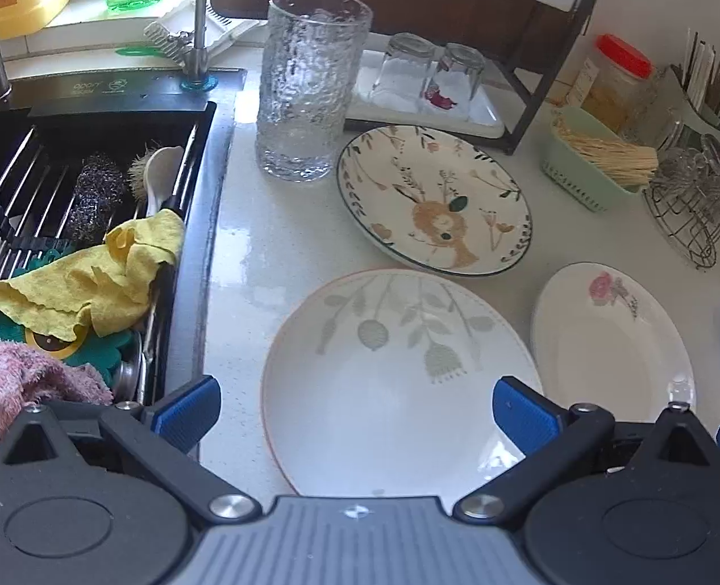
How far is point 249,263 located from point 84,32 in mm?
455

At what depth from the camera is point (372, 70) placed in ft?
1.42

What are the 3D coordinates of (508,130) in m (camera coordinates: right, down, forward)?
(0.184, -0.198, 0.476)

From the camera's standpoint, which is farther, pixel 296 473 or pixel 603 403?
pixel 603 403

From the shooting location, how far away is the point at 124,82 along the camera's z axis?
0.41 metres

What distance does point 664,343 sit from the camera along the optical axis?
335 mm

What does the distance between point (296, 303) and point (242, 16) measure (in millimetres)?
318

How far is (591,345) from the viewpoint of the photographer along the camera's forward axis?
338 millimetres

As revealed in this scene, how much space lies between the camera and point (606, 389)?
12.50 inches

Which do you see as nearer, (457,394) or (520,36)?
(457,394)

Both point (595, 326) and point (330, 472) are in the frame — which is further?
point (595, 326)

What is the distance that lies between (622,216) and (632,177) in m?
0.07

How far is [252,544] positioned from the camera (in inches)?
2.02

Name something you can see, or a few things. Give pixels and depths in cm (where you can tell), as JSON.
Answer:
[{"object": "tall textured glass", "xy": [308, 84]}, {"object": "leaf-pattern plate", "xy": [394, 374], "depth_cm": 28.9}, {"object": "sink", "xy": [217, 169], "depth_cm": 36.0}, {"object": "rose-pattern plate", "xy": [610, 334], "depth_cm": 35.0}, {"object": "deer-pattern plate", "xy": [433, 197], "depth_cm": 38.8}]

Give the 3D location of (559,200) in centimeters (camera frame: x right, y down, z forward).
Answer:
(23.3, -10.7, 45.1)

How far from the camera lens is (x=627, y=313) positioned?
14.14 inches

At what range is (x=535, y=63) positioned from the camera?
1.473ft

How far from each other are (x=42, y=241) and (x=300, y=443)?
0.36m
